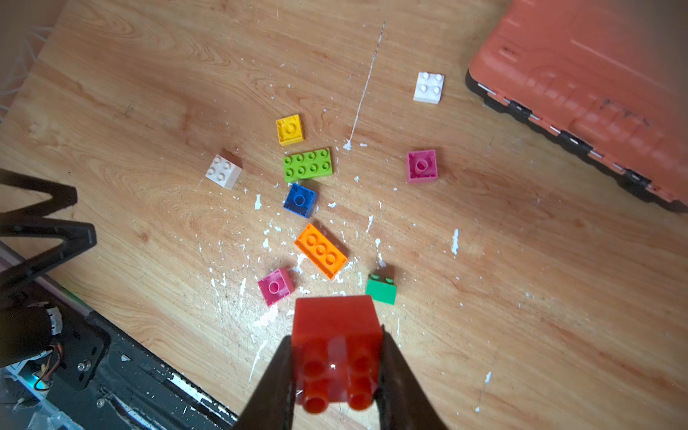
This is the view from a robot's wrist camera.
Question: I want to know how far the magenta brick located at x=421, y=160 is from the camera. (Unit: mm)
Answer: 284 mm.

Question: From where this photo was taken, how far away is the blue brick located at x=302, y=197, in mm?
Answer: 304 mm.

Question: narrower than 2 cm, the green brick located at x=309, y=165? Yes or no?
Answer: No.

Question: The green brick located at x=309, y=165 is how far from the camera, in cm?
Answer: 31.4 cm.

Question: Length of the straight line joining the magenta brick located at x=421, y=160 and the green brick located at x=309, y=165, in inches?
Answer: 5.5 in.

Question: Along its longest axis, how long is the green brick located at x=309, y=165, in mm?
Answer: 62 mm.

